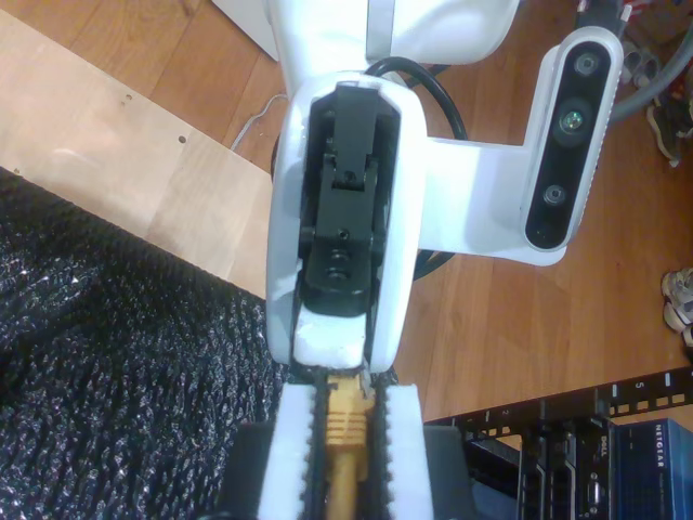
camera range to the point at (x=515, y=352) = 215.3 centimetres
the point at (x=209, y=229) range from camera = 66.5 centimetres
range the point at (x=255, y=177) to the point at (x=515, y=352) = 161.4 centimetres
the point at (x=148, y=302) distance to camera = 49.6 centimetres
range delta the point at (x=498, y=336) minus the point at (x=493, y=417) = 189.7 centimetres
the point at (x=255, y=177) camera range = 72.4 centimetres
the point at (x=204, y=159) distance from lens = 69.3 centimetres
